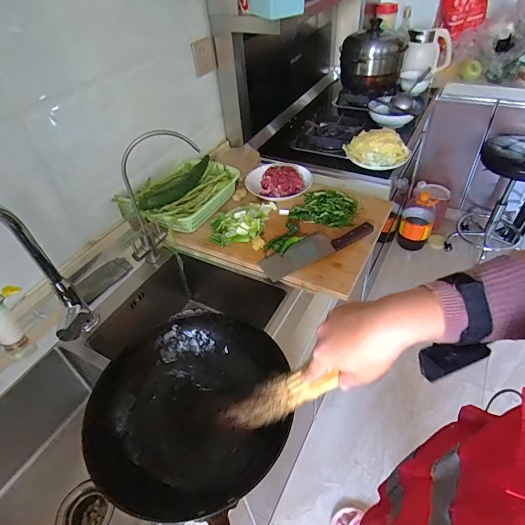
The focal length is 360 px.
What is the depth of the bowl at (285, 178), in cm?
106.1
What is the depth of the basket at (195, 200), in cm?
101.5
